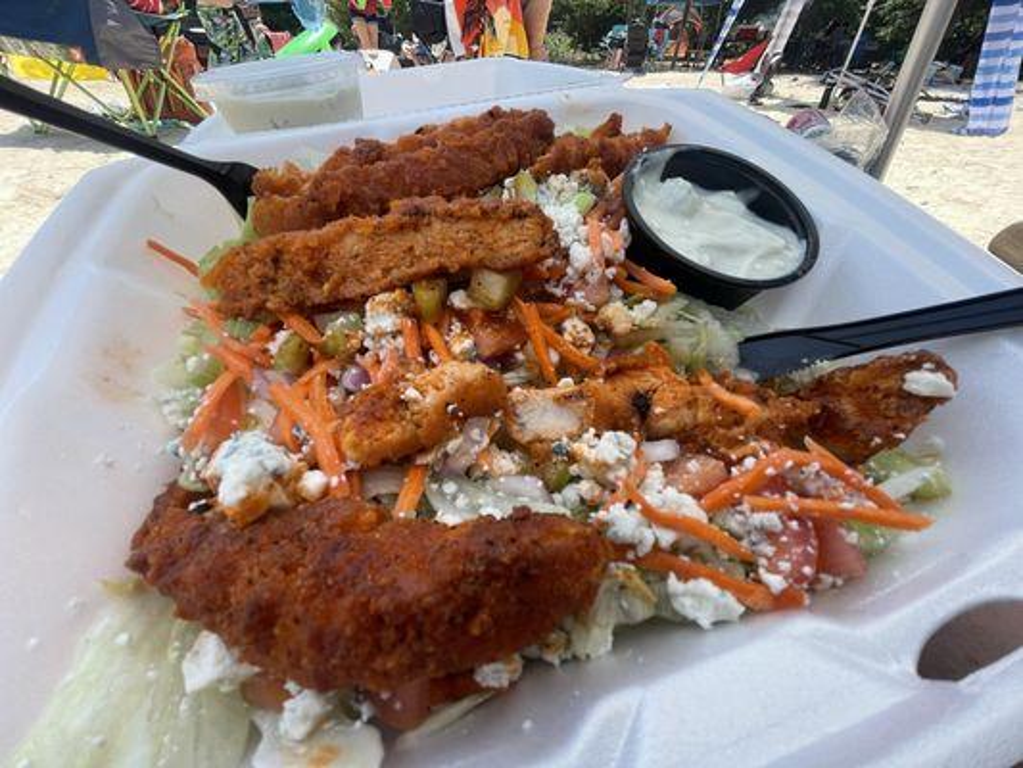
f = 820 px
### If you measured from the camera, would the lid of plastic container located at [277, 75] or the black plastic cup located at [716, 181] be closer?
the black plastic cup

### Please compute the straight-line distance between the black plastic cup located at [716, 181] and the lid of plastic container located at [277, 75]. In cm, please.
Estimated: 19.4 cm.

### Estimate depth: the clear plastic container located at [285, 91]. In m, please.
Estimated at 0.352 m.

